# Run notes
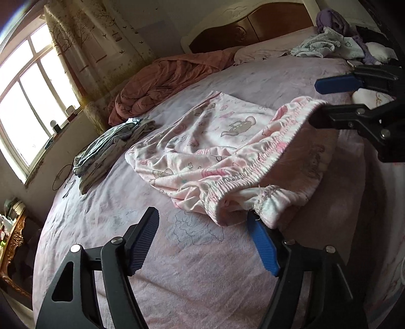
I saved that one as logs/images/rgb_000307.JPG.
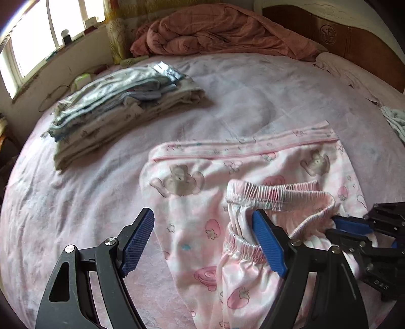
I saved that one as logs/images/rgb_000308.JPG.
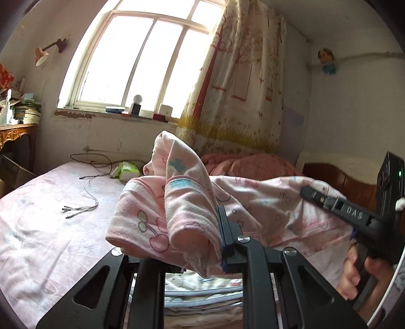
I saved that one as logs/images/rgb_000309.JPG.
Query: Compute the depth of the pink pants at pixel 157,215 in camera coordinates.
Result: 3.2in.
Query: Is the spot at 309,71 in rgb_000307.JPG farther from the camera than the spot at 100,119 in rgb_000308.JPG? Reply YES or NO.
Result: YES.
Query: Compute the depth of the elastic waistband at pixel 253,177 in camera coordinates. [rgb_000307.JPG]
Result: 4.0in.
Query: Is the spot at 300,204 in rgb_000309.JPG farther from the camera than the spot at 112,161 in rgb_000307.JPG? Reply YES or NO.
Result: NO.
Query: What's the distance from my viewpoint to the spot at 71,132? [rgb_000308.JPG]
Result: 8.7in.
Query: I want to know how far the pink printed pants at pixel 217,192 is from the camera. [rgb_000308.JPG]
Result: 6.2in.
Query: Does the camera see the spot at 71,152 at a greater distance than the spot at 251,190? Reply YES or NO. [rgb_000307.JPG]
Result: YES.
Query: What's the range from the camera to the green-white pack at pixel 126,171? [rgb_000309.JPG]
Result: 28.3in.
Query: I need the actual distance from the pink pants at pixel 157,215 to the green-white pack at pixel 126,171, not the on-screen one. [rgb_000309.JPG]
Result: 28.7in.
